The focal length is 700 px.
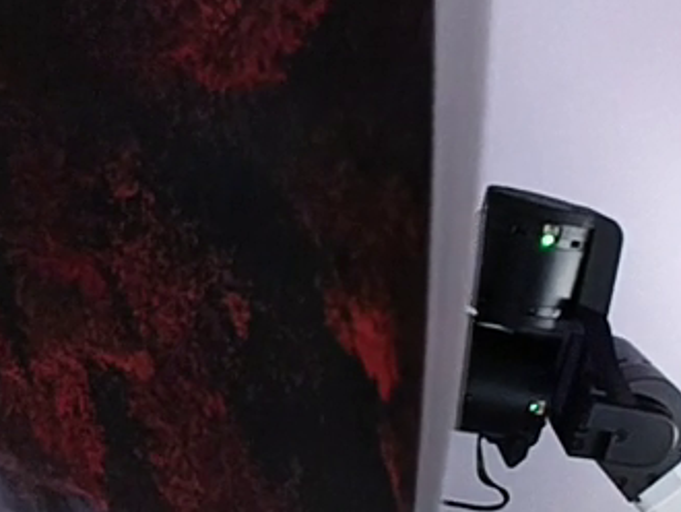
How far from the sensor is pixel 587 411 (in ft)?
1.037

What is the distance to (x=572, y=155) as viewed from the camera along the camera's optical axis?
1.794 feet

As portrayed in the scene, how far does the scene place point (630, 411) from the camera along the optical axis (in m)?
0.313

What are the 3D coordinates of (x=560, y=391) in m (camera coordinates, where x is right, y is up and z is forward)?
(0.109, -0.067, 0.335)

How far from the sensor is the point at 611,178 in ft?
1.809

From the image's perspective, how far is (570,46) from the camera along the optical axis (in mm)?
527

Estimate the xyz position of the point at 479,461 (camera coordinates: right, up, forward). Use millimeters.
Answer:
(120, -178, 582)

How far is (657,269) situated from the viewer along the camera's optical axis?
0.567 m

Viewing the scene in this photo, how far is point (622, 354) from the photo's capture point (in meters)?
0.347

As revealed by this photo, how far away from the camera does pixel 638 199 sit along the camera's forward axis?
1.821ft

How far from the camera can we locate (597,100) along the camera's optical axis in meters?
0.536

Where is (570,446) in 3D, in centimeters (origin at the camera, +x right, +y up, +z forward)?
(11.2, -9.4, 32.3)
